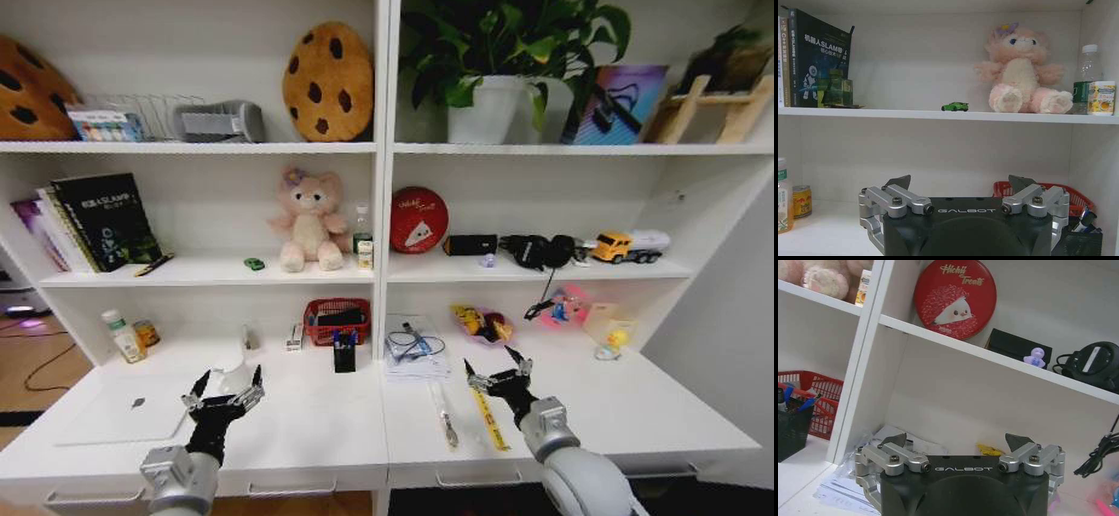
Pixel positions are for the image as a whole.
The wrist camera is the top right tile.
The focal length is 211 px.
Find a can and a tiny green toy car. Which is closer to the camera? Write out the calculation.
Can: at (801, 200), depth ≈ 64.1 cm
Tiny green toy car: at (955, 106), depth ≈ 53.1 cm
Comparison: 53.1 < 64.1
Closer to the camera: tiny green toy car
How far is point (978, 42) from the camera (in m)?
0.683
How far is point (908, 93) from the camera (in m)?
0.722
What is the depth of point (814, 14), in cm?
71.4
